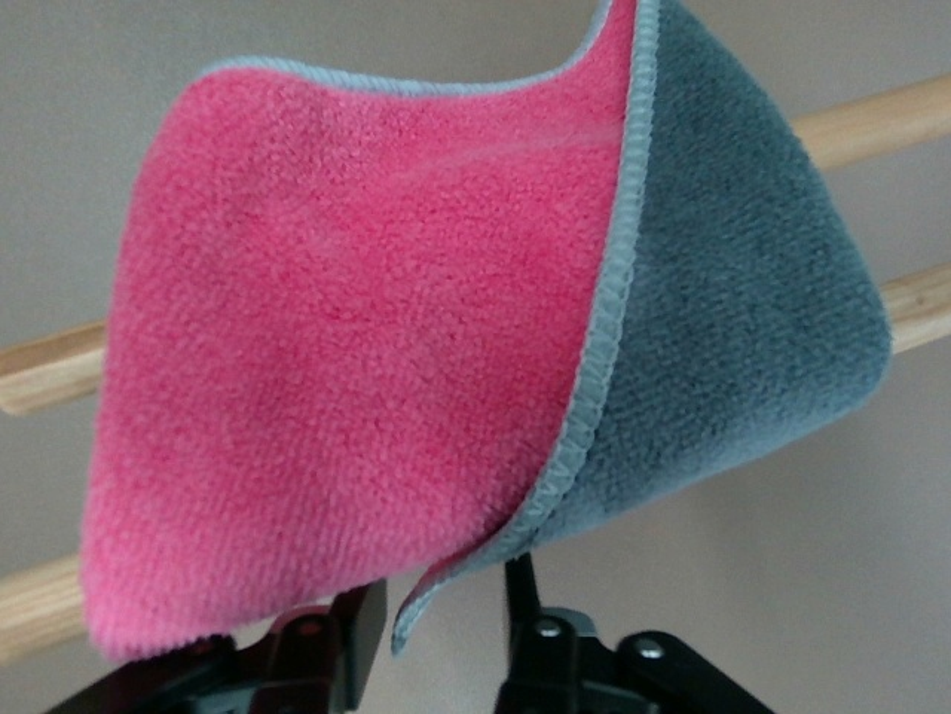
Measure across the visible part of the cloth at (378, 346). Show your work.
Physical span ~ 13.5 cm
Endpoints: (103, 393), (864, 266)
Span in pixels = sqrt((864 - 103)**2 + (393 - 266)**2) = 772 px
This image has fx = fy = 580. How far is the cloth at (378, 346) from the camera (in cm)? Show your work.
Distance from the camera = focal length * physical span / span in pixels = 580 * 13.5 / 772 = 10.1 cm
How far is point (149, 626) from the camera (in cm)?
8.8
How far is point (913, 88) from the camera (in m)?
0.141
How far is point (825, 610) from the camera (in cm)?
27.3
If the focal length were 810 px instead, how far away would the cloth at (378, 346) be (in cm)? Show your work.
Distance from the camera = focal length * physical span / span in pixels = 810 * 13.5 / 772 = 14.2 cm
